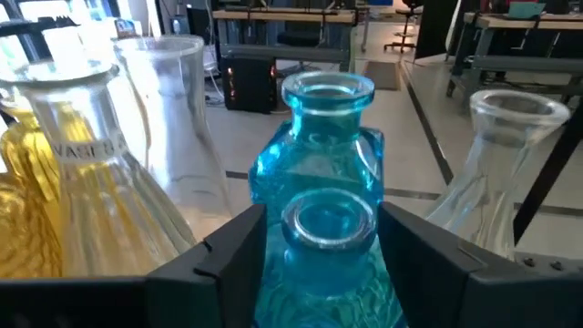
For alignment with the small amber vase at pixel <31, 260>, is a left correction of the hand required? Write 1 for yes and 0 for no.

1

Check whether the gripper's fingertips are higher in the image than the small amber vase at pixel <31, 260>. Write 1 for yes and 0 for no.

1

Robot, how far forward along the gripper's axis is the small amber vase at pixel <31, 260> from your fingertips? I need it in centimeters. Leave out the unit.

3.5

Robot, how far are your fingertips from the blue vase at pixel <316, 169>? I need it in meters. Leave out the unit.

0.033

